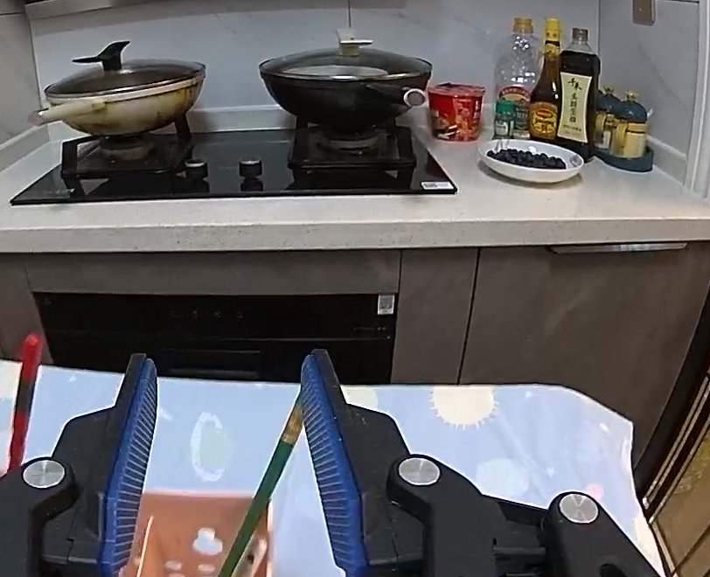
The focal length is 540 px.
Who is nearer to the camera, the surface at x=128, y=144 or the surface at x=283, y=141? The surface at x=128, y=144
Find the distance between the surface at x=404, y=342 and the camera. 88.3 cm
How far away from the viewer does the surface at x=66, y=147 sit? 90.6 cm
Let me know the depth of the surface at x=456, y=341. 88.9 cm
Estimate how far from the lens the surface at x=142, y=77 is. 87.7 cm
What's the distance between the surface at x=283, y=141 and the surface at x=142, y=77? 33.9 cm
Give me the range from the camera to the surface at x=358, y=271. 80.8 cm
How distant is the surface at x=404, y=342 from the surface at x=358, y=271? 15.5 cm
